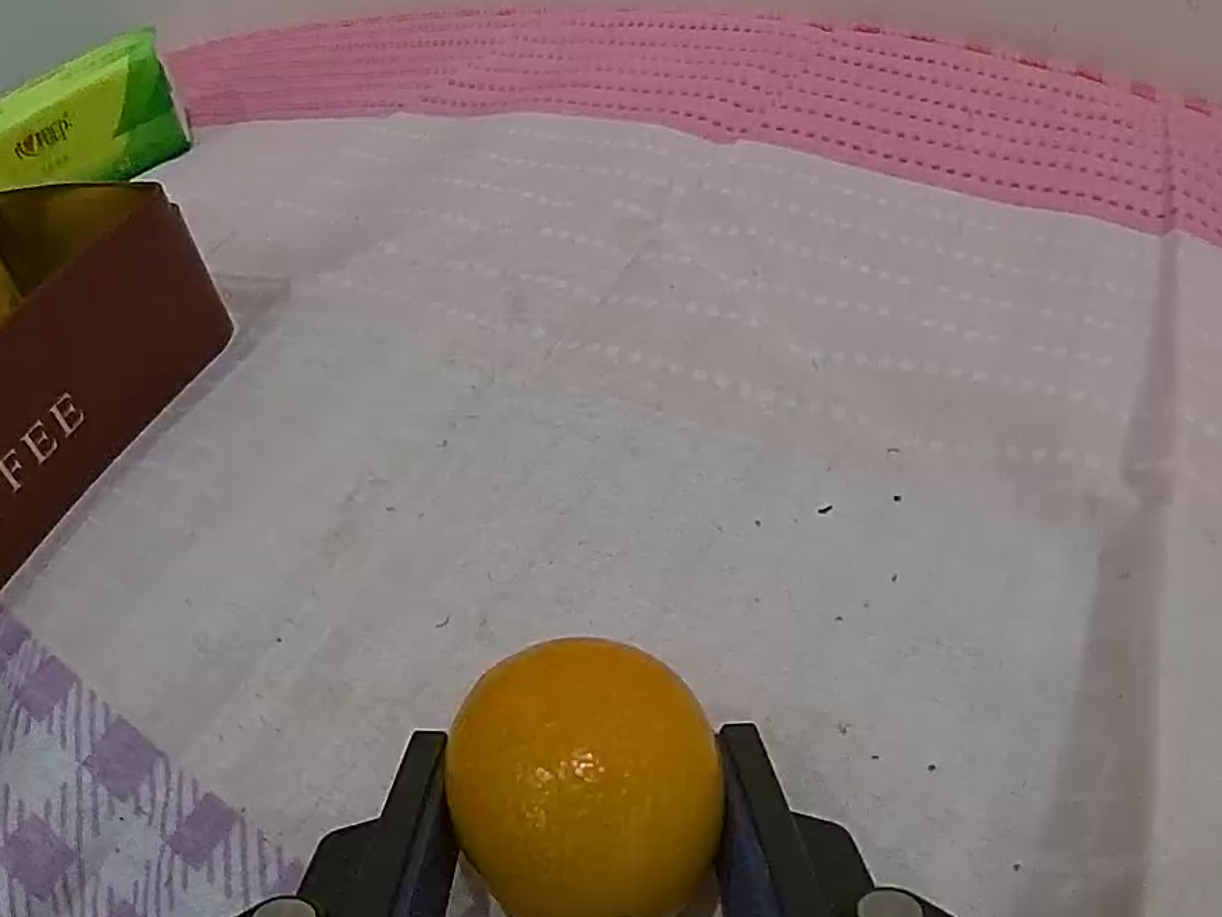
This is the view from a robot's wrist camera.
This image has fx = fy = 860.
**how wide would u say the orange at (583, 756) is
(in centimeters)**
roughly 3.4 centimeters

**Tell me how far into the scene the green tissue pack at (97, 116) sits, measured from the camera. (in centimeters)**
roughly 32.9 centimeters

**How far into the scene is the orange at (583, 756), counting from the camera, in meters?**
roughly 0.097 meters

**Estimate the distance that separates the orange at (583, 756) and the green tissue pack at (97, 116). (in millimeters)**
roughly 398 millimeters

